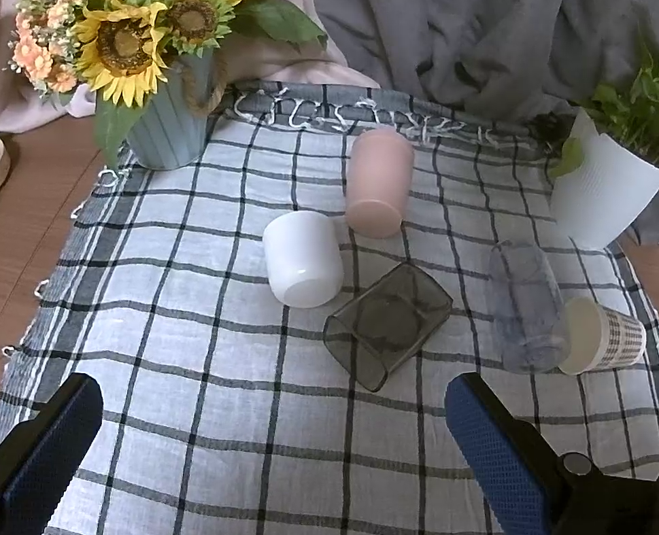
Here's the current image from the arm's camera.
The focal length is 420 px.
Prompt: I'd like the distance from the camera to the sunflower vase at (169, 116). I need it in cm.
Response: About 41 centimeters.

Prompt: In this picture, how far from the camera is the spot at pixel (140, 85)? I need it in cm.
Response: About 30 centimeters.

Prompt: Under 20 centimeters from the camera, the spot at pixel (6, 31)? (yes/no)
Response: No.

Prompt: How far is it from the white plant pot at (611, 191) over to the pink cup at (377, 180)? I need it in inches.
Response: About 11 inches.

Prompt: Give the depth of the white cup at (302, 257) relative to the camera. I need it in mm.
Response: About 339 millimeters.

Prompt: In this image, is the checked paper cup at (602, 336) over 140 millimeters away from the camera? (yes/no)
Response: Yes.

